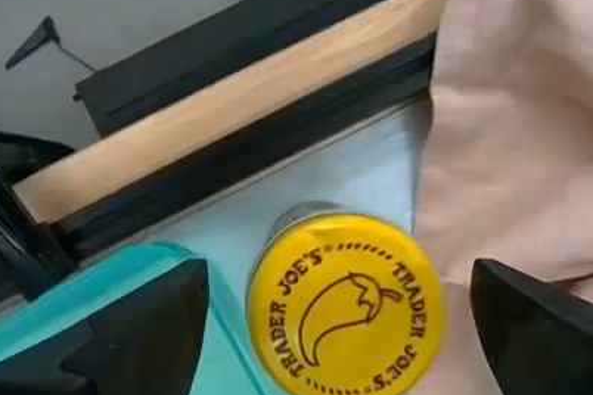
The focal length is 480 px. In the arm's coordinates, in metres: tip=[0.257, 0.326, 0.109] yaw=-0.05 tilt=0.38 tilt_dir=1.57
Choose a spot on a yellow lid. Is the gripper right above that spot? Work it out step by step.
Yellow lid: at (345, 316)
Spot straight below the gripper: (346, 283)
Error right in the picture ≈ -0.001 m
Error up in the picture ≈ -0.007 m
Picture right, in the arm's axes = (cos(yaw), sin(yaw)) = (cos(-0.05), sin(-0.05)) = (0.999, -0.050)
Picture up, in the arm's axes = (-sin(yaw), cos(yaw)) = (0.050, 0.999)
Move = error right · picture right + error up · picture up = -0.001 · (0.999, -0.050) + (-0.007) · (0.050, 0.999) = (-0.001, -0.007) m
New position = tip + move = (0.257, 0.326) + (-0.001, -0.007) = (0.256, 0.319) m
Length of the move = √((-0.001)² + (-0.007)²) = 0.007 m
Lined up (within 0.02 m)? 0.007 < 0.02, so yes
